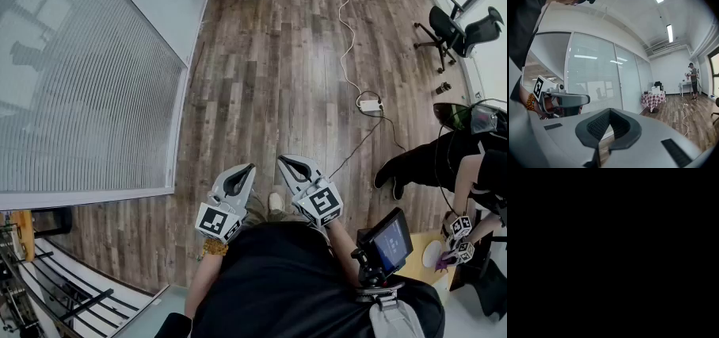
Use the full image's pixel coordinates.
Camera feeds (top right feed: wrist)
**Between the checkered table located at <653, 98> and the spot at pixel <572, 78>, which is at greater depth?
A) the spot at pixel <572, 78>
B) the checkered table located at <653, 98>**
B) the checkered table located at <653, 98>

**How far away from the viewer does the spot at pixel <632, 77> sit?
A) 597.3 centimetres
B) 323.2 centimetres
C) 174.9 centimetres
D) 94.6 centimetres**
C) 174.9 centimetres

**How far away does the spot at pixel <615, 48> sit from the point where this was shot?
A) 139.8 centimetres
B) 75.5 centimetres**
A) 139.8 centimetres

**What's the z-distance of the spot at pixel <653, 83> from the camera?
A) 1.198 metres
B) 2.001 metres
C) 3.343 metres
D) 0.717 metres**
C) 3.343 metres

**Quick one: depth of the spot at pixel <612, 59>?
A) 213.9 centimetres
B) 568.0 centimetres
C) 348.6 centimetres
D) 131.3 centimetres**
D) 131.3 centimetres

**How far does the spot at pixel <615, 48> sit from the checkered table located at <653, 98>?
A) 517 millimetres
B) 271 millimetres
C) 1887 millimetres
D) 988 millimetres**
C) 1887 millimetres

